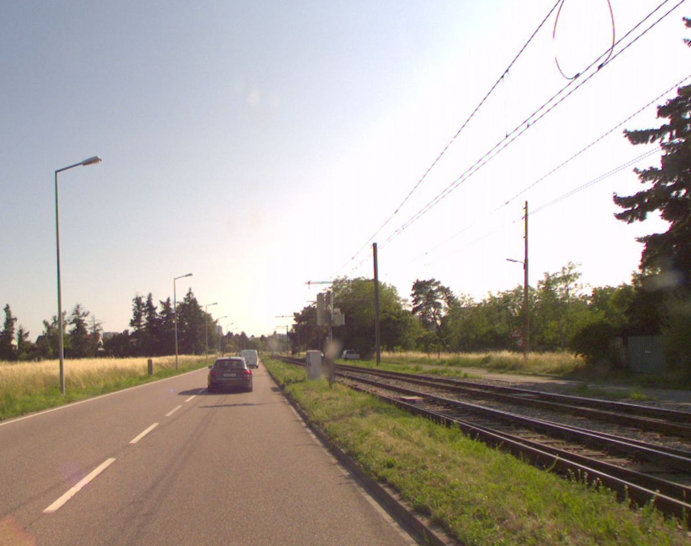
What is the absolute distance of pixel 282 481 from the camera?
6.61 metres

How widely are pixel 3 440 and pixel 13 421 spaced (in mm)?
3327

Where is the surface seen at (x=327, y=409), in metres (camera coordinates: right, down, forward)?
(-0.50, 3.12, 13.02)

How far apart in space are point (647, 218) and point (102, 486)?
37056 millimetres

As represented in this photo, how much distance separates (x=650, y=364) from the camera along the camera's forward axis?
100 feet

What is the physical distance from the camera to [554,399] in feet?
60.8

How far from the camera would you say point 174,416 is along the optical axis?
530 inches

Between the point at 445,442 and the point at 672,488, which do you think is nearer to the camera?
the point at 672,488

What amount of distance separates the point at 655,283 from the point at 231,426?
1223 inches

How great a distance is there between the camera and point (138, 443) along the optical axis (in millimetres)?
9225

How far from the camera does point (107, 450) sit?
27.8ft

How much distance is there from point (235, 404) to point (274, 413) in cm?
307

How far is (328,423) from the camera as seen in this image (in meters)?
10.8

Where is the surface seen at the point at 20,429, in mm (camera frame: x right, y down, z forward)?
(-6938, 3236, 10546)

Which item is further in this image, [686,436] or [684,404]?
[684,404]

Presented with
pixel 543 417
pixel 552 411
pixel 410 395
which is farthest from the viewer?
pixel 410 395

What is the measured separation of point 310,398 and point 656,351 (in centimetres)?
2030

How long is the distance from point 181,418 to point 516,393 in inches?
501

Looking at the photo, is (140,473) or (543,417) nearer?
(140,473)

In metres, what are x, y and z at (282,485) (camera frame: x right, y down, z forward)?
(-0.75, 2.46, 6.38)

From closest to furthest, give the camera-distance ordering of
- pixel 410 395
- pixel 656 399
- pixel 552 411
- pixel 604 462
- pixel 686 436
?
pixel 604 462 → pixel 686 436 → pixel 552 411 → pixel 656 399 → pixel 410 395

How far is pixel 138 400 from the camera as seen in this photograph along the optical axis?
722 inches

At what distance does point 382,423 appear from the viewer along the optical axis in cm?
1003
